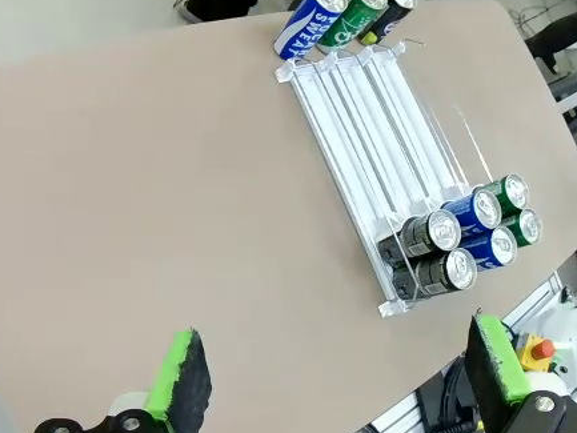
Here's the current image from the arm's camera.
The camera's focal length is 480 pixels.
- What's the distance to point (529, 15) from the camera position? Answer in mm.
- 2808 millimetres.
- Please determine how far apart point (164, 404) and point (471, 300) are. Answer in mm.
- 701 millimetres.
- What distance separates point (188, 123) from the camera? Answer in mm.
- 600 millimetres.
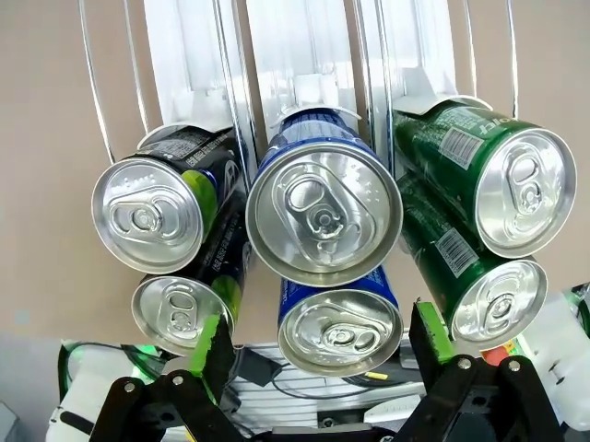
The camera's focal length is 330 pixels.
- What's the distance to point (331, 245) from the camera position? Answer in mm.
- 111 millimetres.
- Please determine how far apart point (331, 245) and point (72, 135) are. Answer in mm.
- 250 millimetres.
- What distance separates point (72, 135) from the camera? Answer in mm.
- 234 millimetres.
